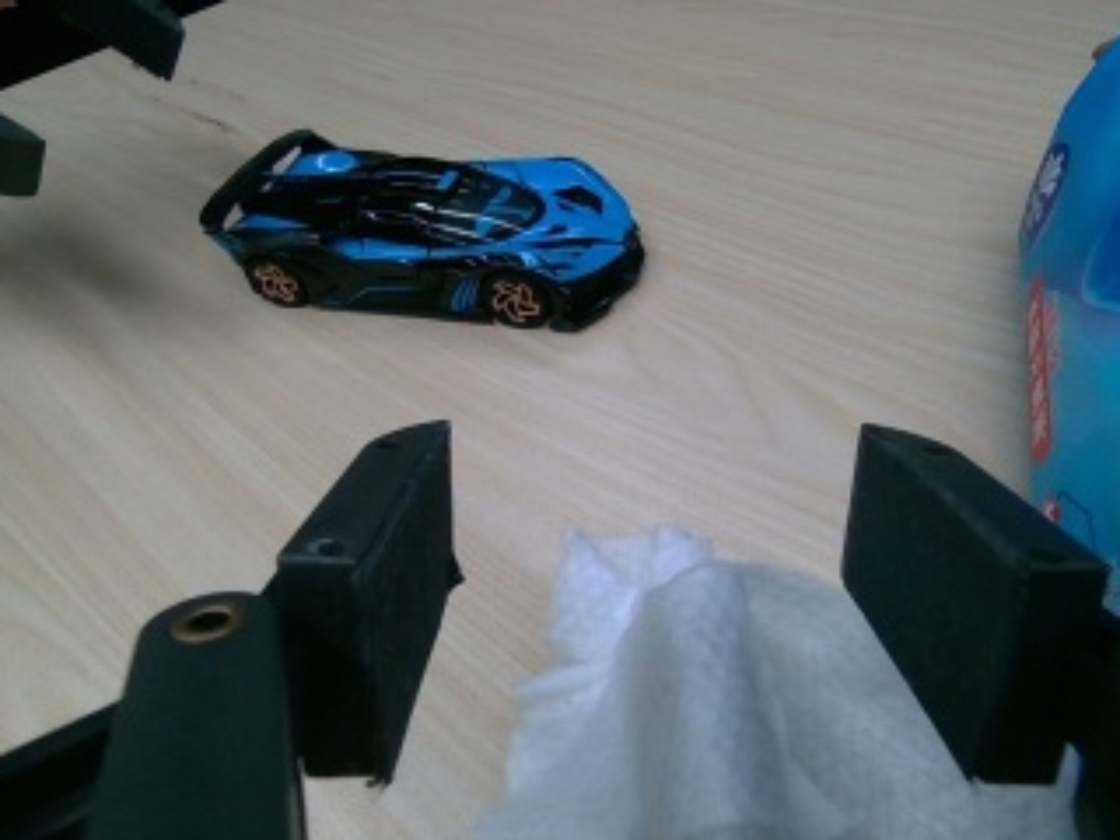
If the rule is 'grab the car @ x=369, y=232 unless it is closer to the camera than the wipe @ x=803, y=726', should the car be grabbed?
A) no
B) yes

B)

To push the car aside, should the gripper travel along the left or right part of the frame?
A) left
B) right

A)

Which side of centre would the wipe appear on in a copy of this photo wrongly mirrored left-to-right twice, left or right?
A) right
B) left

A)

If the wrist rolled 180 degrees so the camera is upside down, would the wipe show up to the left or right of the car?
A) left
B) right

A)

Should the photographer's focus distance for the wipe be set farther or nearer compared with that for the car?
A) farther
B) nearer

B)

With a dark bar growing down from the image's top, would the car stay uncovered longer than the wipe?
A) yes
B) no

B)

